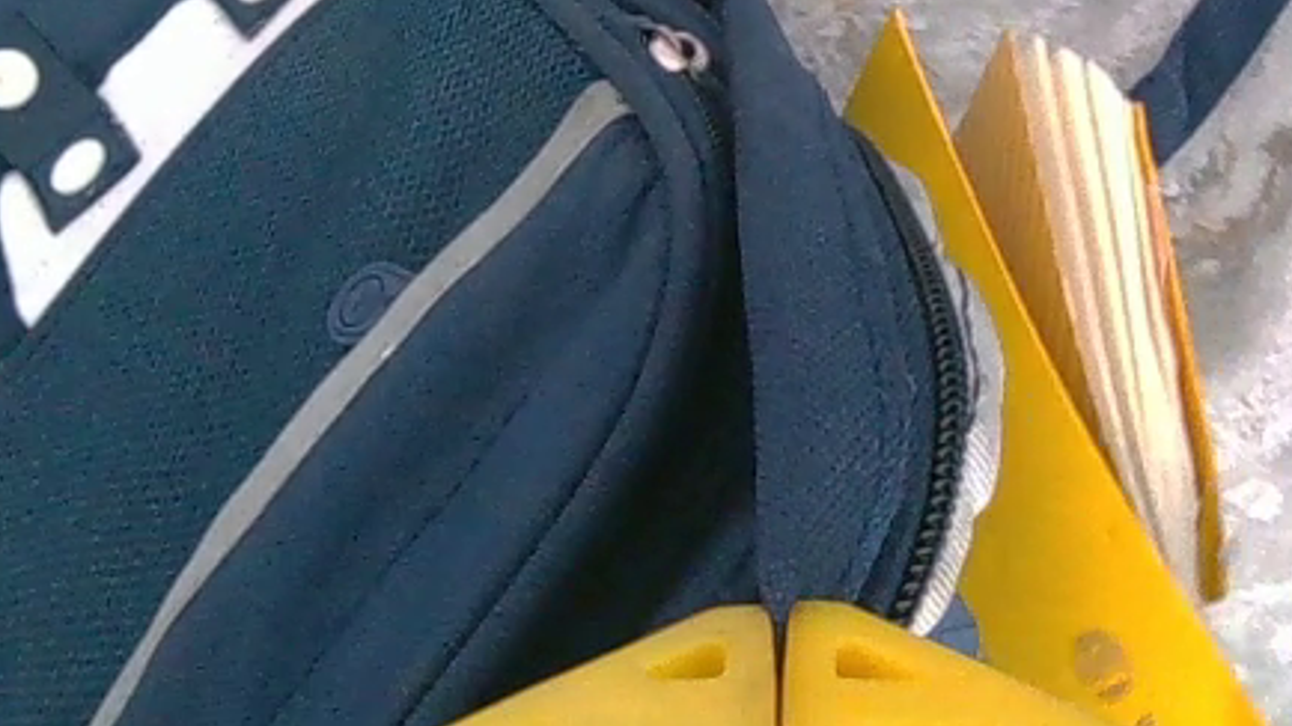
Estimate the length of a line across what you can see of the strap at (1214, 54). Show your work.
True span: about 2.3 cm
Edges: (1179, 29), (1239, 73)
Span in the image = sqrt((1239 - 1179)^2 + (73 - 29)^2) = 74 px
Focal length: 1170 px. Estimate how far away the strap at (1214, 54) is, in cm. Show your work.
Depth = focal length * true span / span in the image = 1170 * 2.3 / 74 = 36.4 cm
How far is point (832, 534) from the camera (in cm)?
9.9
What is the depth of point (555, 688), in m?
0.08
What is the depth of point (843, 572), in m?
0.10
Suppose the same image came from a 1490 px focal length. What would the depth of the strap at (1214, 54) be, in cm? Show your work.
Depth = focal length * true span / span in the image = 1490 * 2.3 / 74 = 46.3 cm
